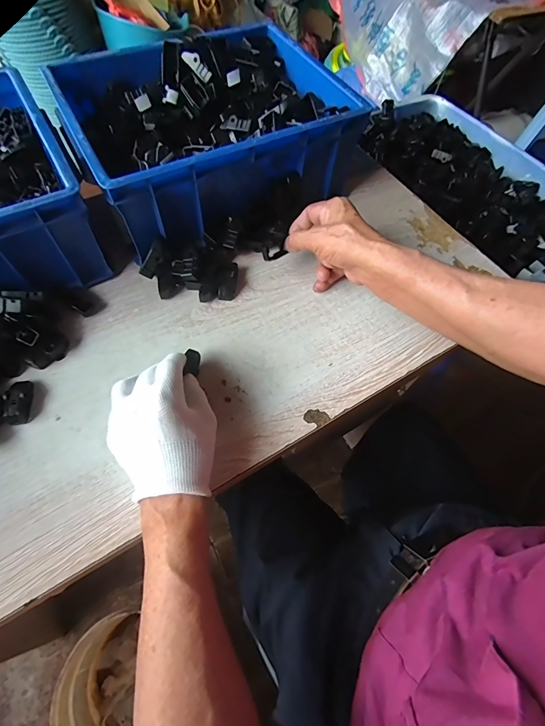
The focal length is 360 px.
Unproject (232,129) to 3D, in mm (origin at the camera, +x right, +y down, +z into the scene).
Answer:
(-55, -315, 481)

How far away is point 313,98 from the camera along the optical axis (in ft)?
1.62

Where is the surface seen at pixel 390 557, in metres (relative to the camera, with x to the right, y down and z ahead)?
(0.120, 0.199, 0.364)

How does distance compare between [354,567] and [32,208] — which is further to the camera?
[354,567]

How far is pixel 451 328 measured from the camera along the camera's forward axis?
35.4 centimetres

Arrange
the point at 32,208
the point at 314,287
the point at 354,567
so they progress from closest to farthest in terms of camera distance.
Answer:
1. the point at 32,208
2. the point at 354,567
3. the point at 314,287

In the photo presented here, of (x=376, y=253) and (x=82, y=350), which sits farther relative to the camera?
(x=82, y=350)

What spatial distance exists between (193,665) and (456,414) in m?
1.15

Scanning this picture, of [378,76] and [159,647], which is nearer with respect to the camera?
[159,647]

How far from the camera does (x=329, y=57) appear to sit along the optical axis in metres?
1.66

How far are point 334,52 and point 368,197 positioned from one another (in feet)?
5.22

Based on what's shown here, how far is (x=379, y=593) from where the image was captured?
344mm

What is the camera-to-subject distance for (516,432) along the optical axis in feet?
3.69

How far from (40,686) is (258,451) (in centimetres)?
97.6

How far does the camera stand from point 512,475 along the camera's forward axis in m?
1.14

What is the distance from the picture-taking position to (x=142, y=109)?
1.565 ft

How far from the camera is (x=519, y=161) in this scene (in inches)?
28.26

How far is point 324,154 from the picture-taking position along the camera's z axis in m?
0.46

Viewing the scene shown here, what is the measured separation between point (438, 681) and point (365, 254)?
34.6 centimetres

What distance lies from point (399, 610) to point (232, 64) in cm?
68.1

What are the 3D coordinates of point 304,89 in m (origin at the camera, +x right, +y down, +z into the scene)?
(0.046, -0.396, 0.516)

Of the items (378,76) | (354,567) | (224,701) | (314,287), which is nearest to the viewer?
(224,701)

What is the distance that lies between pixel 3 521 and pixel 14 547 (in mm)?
26
